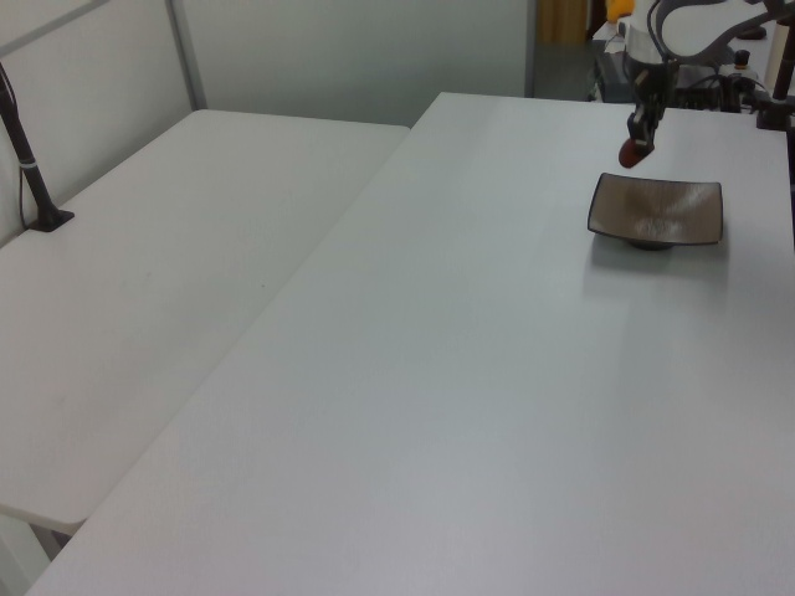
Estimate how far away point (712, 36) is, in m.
0.993
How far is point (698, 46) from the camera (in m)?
1.008
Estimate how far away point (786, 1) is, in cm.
92.6
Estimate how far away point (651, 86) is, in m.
1.194
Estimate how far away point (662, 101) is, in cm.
124.8
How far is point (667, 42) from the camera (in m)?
1.030
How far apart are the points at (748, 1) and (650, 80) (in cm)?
24.6
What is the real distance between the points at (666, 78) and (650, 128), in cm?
9.8
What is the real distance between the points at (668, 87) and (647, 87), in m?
0.033
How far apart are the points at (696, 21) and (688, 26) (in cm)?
1.1
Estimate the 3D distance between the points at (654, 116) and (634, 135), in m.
0.044
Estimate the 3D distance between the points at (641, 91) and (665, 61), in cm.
6.4
